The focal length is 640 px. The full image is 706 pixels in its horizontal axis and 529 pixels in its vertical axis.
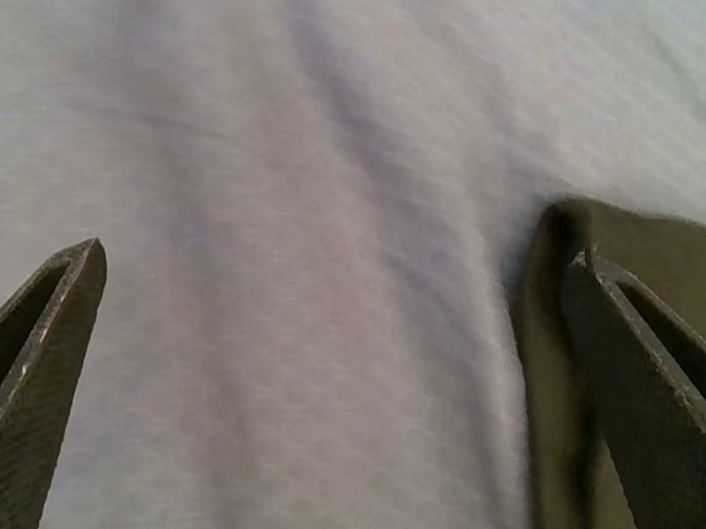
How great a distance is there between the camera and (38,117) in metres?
0.152

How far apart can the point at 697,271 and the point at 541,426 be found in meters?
0.068

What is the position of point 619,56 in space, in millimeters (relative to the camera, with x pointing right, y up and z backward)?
(87, 68, -221)

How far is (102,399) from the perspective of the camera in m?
0.137

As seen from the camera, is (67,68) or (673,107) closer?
(67,68)

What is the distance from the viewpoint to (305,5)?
0.629 feet

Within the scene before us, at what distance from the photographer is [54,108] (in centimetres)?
15.5

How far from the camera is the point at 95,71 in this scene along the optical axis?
0.537 feet

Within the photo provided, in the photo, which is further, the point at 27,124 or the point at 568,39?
the point at 568,39

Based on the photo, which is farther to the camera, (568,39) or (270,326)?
(568,39)

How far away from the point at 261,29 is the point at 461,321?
0.103 m

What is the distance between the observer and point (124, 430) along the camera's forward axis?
0.137m

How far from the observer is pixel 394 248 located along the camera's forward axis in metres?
0.166

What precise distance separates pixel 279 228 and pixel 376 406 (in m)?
0.050

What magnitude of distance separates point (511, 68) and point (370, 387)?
4.70 inches

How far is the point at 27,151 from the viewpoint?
148 millimetres

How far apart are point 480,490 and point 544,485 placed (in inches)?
0.72

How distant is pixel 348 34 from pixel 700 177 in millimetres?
118

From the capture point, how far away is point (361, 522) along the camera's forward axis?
0.150m

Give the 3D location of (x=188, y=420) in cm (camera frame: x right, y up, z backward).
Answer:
(-3.8, -3.6, -14.1)

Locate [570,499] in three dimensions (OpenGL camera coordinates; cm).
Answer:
(5.6, -6.1, -16.9)
